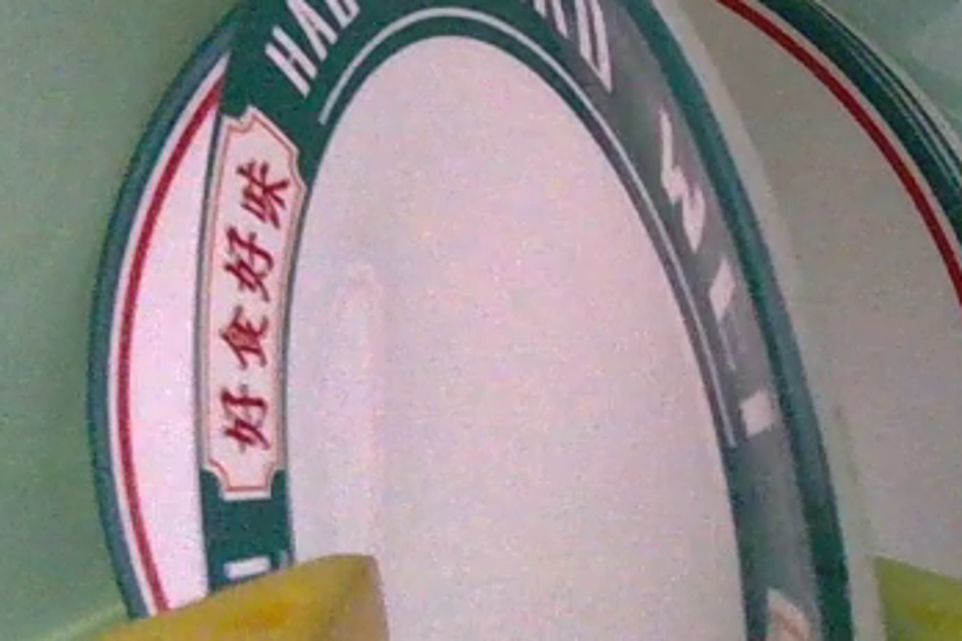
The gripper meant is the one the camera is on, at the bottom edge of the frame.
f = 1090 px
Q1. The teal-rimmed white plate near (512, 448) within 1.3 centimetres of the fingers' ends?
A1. No

